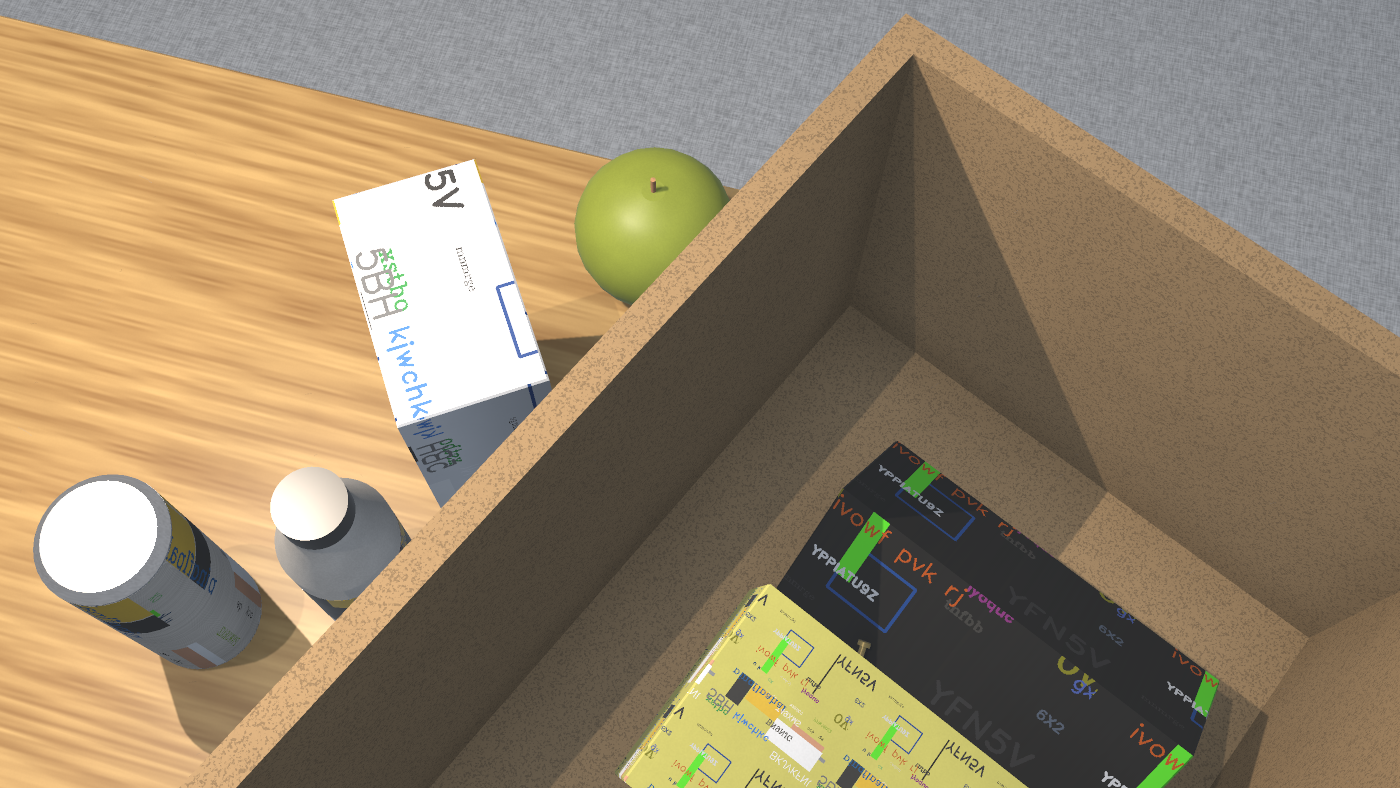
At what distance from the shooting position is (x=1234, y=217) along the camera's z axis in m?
1.56

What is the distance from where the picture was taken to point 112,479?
0.55 m

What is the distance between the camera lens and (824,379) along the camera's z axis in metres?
0.71

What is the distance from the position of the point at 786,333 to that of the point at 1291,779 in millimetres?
279

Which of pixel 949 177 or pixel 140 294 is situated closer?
pixel 949 177

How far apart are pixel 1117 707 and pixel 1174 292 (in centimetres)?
16.7

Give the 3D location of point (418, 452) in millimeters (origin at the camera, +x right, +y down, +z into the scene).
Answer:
(-109, 23, 539)

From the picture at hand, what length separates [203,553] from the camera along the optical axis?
58.2 cm

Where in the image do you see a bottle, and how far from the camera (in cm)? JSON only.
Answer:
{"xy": [333, 535], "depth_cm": 54.1}

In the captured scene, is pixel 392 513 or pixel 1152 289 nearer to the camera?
pixel 1152 289

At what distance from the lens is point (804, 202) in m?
0.53

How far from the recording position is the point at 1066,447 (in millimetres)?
682

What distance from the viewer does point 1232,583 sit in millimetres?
672

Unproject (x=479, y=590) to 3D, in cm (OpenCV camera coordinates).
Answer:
(-7.9, 7.1, 50.1)

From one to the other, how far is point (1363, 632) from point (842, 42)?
1183mm

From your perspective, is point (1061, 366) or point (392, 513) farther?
point (1061, 366)

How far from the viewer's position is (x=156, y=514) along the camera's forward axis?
544mm

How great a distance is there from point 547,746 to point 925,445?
9.24 inches
